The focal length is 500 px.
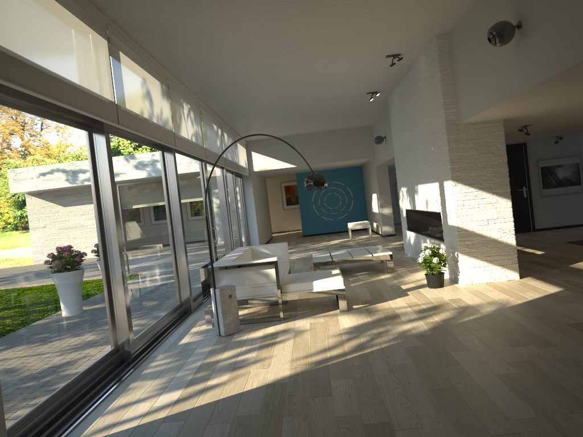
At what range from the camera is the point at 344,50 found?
6.29 m

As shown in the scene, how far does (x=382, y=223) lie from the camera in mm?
13844

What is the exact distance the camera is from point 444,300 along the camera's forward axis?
18.0ft

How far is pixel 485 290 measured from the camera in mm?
5731

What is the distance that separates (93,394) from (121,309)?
2.83 ft

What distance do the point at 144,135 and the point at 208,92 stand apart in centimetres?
281

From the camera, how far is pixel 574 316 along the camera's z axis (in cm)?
432

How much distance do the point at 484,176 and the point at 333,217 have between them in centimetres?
1126

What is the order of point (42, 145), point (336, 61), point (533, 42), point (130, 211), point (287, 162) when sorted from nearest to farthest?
point (42, 145), point (533, 42), point (130, 211), point (336, 61), point (287, 162)

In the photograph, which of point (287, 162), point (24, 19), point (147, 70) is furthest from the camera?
point (287, 162)

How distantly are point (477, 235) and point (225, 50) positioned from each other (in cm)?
371

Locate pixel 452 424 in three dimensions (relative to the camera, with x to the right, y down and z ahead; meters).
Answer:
(0.84, 1.11, 2.63)

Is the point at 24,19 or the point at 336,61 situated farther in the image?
the point at 336,61

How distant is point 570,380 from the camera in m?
3.01

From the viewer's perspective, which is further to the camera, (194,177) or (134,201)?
(194,177)

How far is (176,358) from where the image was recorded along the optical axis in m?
4.41

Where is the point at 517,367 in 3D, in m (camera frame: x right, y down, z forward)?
(1.48, 1.02, 3.31)

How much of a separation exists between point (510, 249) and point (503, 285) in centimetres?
51

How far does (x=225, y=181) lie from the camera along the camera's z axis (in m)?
10.0

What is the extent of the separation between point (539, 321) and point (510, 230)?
2.04 metres

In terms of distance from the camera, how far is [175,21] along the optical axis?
4.73 m

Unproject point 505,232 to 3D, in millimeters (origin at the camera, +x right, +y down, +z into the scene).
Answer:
(2600, 248, 6122)

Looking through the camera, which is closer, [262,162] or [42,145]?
[42,145]
